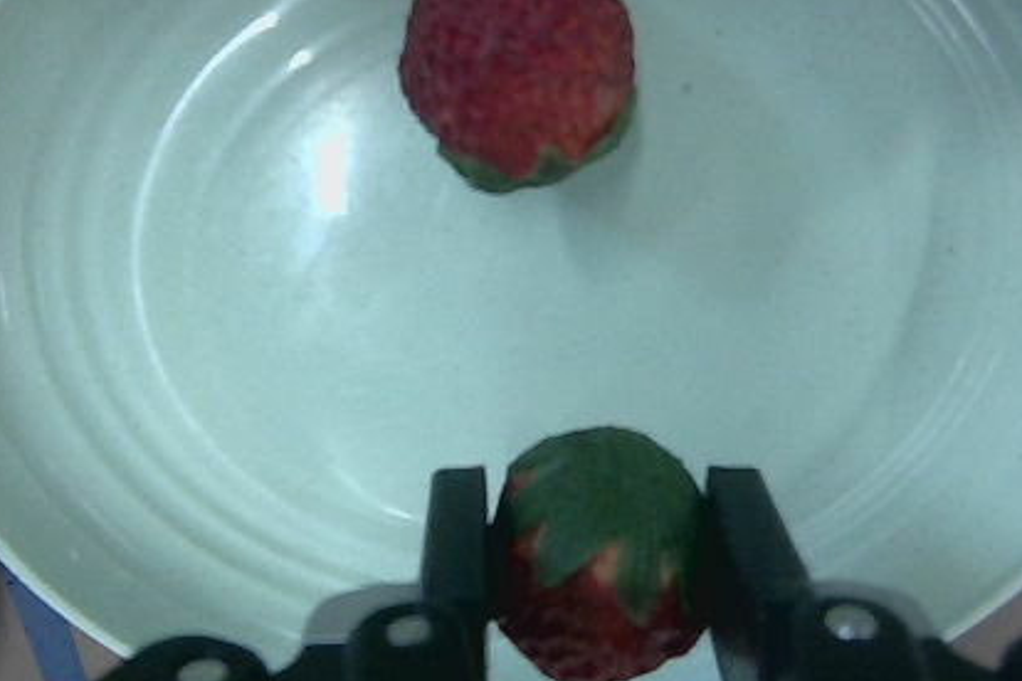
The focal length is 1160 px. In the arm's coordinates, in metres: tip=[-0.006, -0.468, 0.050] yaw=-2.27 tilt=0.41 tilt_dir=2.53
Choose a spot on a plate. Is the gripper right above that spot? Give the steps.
Plate: pixel (880, 262)
Going straight down, the gripper lands at: (601, 528)
Error right in the image ≈ 0.049 m
Error up in the image ≈ 0.011 m
Image right, in the arm's axes = (cos(yaw), sin(yaw)) = (cos(-2.27), sin(-2.27)) = (-0.644, -0.765)
Image up, in the arm's axes = (-sin(yaw), cos(yaw)) = (0.765, -0.644)
Move = error right × image right + error up × image up = 0.049 × (-0.644, -0.765) + 0.011 × (0.765, -0.644) = (-0.023, -0.045) m
Target = tip + move = (-0.006, -0.468) + (-0.023, -0.045) = (-0.029, -0.513) m
Distance to move = √((-0.023)² + (-0.045)²) = 0.051 m
Lined up (within 0.02 m)? 0.051 ≥ 0.02, so no
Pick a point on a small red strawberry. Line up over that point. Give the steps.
Small red strawberry: pixel (517, 67)
Going straight down, the gripper lands at: (601, 528)
Error right in the image ≈ -0.009 m
Error up in the image ≈ 0.060 m
Image right, in the arm's axes = (cos(yaw), sin(yaw)) = (cos(-2.27), sin(-2.27)) = (-0.644, -0.765)
Image up, in the arm's axes = (-sin(yaw), cos(yaw)) = (0.765, -0.644)
Move = error right × image right + error up × image up = -0.009 × (-0.644, -0.765) + 0.060 × (0.765, -0.644) = (0.052, -0.032) m
Target = tip + move = (-0.006, -0.468) + (0.052, -0.032) = (0.046, -0.500) m
Distance to move = √(0.052² + (-0.032)²) = 0.061 m
Already lined up (within 0.02 m)? 0.061 ≥ 0.02, so no
